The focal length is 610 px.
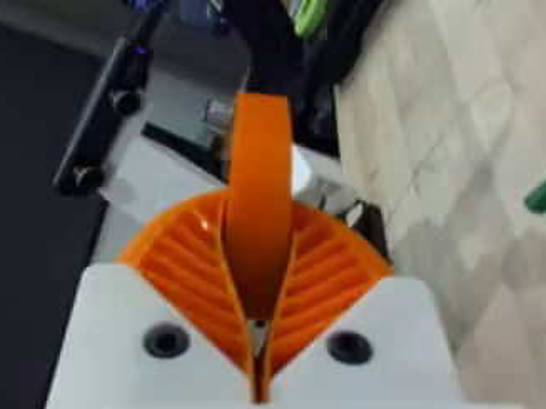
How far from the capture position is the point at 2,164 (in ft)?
8.479

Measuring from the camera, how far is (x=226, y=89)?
138.57 inches

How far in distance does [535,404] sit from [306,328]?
0.928ft

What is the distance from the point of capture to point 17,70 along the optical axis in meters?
2.956

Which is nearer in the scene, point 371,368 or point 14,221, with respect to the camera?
point 371,368

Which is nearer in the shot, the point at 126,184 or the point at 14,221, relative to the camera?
the point at 126,184

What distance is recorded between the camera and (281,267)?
17.5cm

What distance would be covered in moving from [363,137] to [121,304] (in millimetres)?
631

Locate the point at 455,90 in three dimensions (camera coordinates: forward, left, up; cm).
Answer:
(57.8, -17.0, 10.7)

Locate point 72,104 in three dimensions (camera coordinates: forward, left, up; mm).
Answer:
(2998, 1006, 503)

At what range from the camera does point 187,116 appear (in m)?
3.317

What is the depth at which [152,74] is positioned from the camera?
11.233 feet

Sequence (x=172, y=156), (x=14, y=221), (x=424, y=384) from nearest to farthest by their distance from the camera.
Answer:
1. (x=424, y=384)
2. (x=172, y=156)
3. (x=14, y=221)

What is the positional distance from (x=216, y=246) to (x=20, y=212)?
252.1 cm

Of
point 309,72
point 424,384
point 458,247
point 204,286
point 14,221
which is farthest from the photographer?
point 14,221

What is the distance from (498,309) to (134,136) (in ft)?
0.924

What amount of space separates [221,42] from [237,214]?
3315 millimetres

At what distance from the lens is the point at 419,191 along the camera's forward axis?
583 mm

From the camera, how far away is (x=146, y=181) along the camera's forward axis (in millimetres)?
439

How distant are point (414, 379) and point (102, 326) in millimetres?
70

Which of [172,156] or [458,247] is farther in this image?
[458,247]

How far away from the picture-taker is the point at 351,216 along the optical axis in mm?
690

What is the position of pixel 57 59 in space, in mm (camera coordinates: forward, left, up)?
(3137, 1137, 768)
